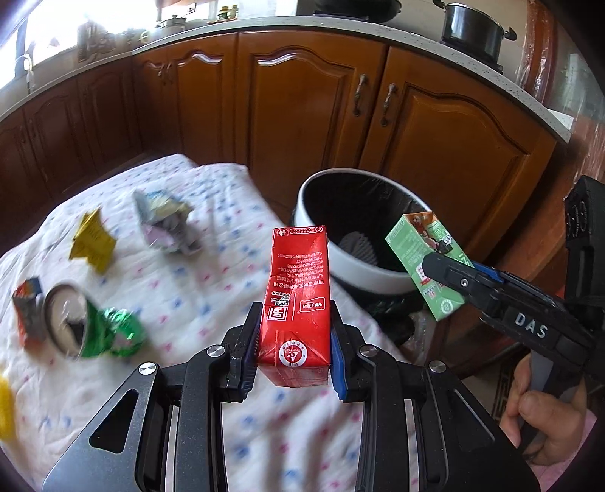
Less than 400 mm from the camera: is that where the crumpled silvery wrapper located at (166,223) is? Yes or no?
yes
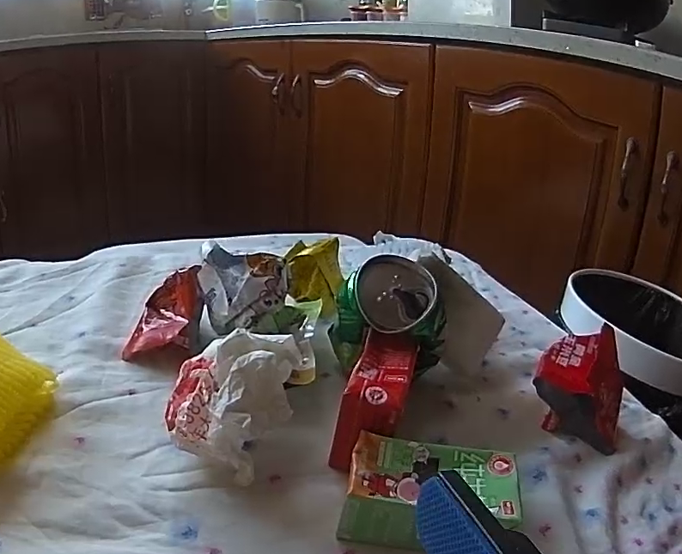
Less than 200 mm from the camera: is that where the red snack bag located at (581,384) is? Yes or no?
no
